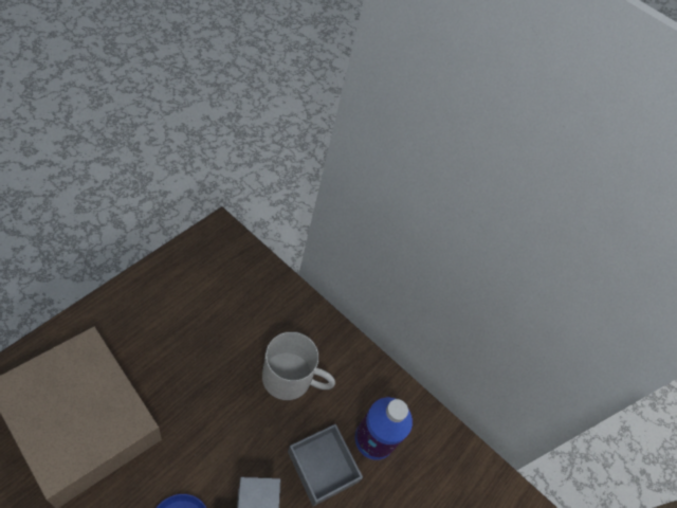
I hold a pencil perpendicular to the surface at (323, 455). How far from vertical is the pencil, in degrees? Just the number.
0
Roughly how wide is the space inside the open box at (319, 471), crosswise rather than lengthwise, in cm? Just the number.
7.6
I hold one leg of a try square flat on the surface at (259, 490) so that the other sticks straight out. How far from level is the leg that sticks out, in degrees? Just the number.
90
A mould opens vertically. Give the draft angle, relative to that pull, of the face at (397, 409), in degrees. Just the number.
90
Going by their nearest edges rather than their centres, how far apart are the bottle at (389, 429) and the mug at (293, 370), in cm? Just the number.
7.0
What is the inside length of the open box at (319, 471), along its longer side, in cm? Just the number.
8.6
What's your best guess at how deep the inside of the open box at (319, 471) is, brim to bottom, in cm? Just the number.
3.0
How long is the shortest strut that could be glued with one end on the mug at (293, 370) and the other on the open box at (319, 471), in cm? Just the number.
5.8
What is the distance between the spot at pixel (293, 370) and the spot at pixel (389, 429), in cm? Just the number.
21.8
